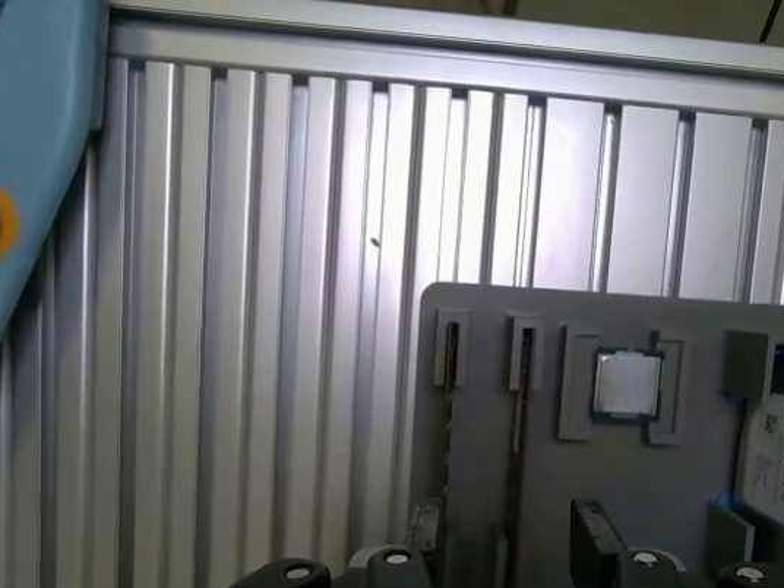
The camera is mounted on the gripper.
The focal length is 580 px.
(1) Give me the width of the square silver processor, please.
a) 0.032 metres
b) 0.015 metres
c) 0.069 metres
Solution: a) 0.032 metres
